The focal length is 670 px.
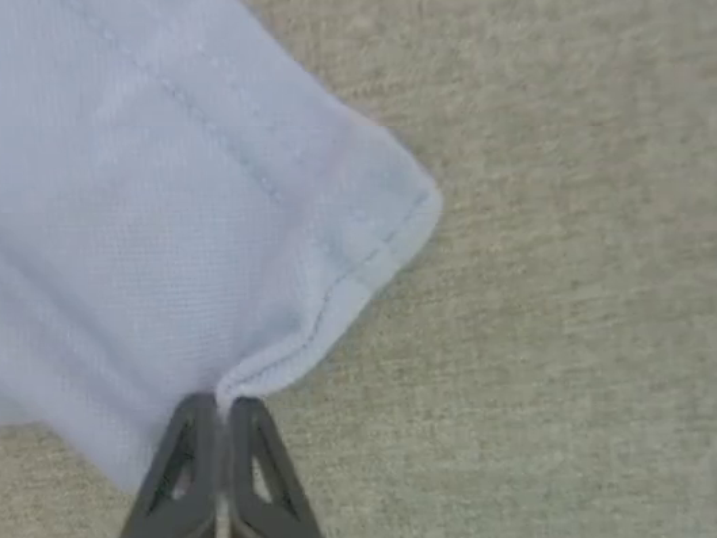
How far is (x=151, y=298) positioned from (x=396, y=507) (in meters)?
0.055

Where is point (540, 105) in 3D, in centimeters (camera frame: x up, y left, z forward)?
(2.4, -2.6, 11.0)

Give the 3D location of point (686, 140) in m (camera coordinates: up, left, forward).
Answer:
(0.018, -0.046, 0.111)

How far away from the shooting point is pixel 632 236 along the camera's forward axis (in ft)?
0.367

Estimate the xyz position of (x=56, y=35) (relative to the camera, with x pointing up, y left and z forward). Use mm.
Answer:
(37, 46, 100)

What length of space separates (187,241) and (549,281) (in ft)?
0.183

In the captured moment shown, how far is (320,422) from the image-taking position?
0.114 m

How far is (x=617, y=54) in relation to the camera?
11.0 cm

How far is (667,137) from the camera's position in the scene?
11.1 cm

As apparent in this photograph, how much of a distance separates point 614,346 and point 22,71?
0.101 metres

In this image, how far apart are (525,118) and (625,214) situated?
2.0cm

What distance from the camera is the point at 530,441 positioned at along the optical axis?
0.115 metres

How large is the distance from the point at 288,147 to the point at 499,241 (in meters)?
0.036

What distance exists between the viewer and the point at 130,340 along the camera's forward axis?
0.103m

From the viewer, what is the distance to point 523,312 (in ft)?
0.370

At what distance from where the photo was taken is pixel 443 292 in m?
0.113

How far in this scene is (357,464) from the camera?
0.115 m
